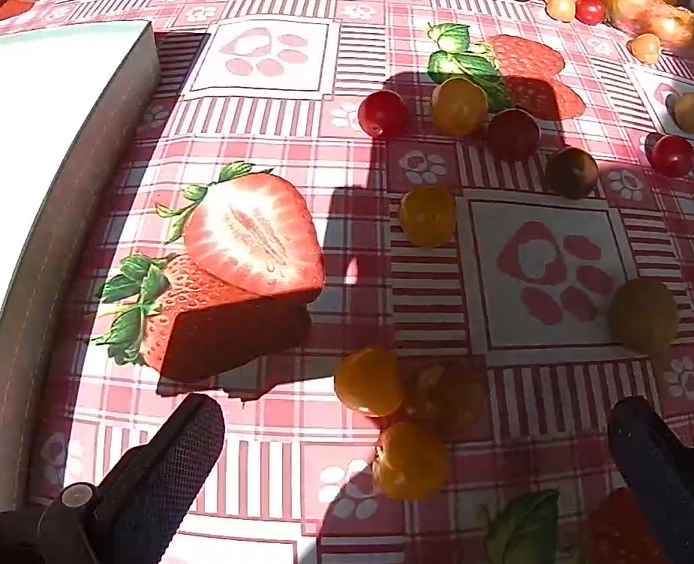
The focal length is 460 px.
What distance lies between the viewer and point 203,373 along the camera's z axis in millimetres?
141

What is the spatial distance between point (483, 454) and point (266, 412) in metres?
0.067

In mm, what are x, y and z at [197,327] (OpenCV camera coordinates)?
(-50, 15, 148)

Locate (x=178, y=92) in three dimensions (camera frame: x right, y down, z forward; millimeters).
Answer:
(-84, -89, 201)

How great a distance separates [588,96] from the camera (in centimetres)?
21.1

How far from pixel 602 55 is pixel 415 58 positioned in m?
0.129

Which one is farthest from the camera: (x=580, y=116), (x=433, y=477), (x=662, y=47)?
(x=662, y=47)

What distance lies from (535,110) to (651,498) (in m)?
0.187

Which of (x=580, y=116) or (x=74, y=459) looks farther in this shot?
(x=580, y=116)

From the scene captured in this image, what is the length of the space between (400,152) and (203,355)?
111 mm

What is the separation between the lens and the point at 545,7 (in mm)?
246

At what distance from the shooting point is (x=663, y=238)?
17.0cm

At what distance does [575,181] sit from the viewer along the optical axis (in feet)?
0.543

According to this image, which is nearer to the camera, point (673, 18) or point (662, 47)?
point (673, 18)

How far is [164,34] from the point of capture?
0.739 ft

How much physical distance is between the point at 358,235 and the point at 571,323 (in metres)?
0.084

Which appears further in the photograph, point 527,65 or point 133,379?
point 527,65

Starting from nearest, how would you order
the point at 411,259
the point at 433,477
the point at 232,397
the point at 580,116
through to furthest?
1. the point at 433,477
2. the point at 232,397
3. the point at 411,259
4. the point at 580,116

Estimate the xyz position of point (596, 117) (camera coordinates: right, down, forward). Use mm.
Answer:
(127, -85, 203)

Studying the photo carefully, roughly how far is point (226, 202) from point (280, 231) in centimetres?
2.6

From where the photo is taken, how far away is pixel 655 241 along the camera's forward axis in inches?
6.64

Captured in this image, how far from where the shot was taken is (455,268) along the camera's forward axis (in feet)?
0.528

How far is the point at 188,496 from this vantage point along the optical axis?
0.296 feet
